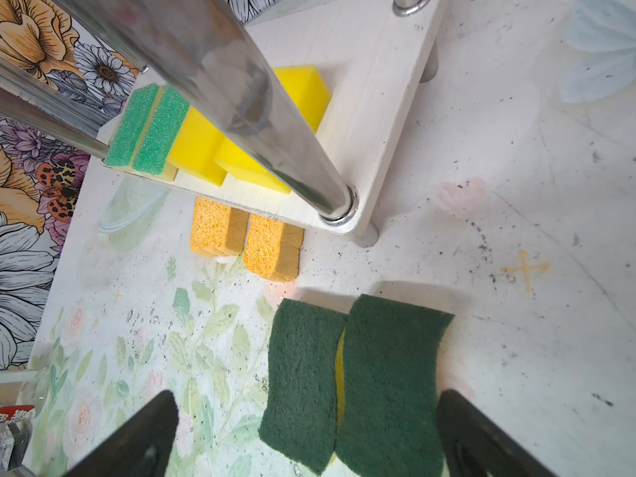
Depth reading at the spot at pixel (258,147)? Depth: 11.6 cm.
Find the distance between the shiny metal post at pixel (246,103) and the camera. Maybe 10.3 cm.
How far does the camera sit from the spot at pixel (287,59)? Roughly 27.0 cm from the viewpoint.
